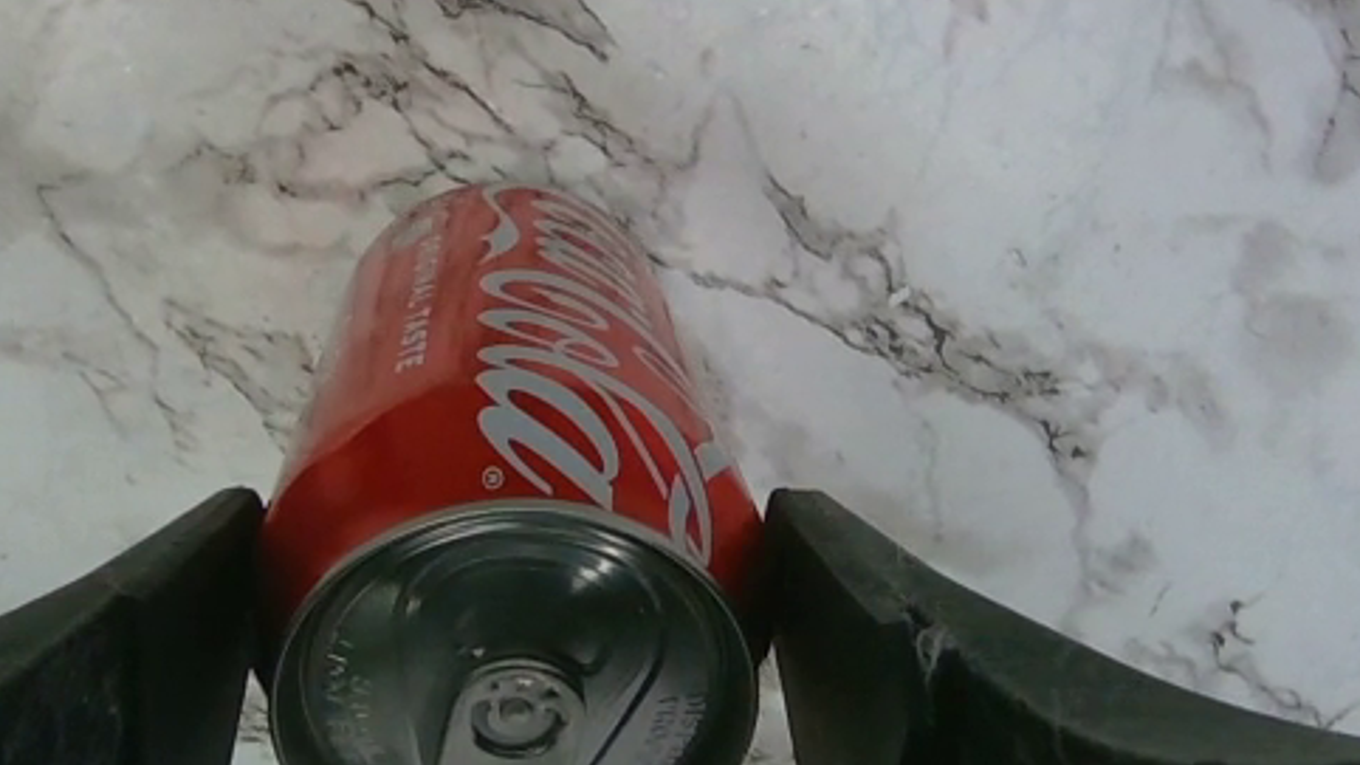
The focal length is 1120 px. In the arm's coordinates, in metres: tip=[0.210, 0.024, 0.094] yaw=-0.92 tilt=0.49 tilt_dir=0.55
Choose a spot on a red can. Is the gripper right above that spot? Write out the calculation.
Red can: pixel (514, 532)
Going straight down, the gripper lands at: (516, 505)
Offset right in the picture ≈ -0.001 m
Offset up in the picture ≈ 0.013 m (as if seen from straight overhead; perspective puts the point's pixel below the landing spot)
Picture right, in the arm's axes = (cos(yaw), sin(yaw)) = (cos(-0.92), sin(-0.92)) = (0.606, -0.796)
Picture up, in the arm's axes = (-sin(yaw), cos(yaw)) = (0.796, 0.606)
Move = offset right × picture right + offset up × picture up = -0.001 × (0.606, -0.796) + 0.013 × (0.796, 0.606) = (0.010, 0.009) m
New position = tip + move = (0.210, 0.024) + (0.010, 0.009) = (0.220, 0.033) m
Distance to move = √(0.010² + 0.009²) = 0.013 m
Lined up (within 0.02 m)? 0.013 < 0.02, so yes
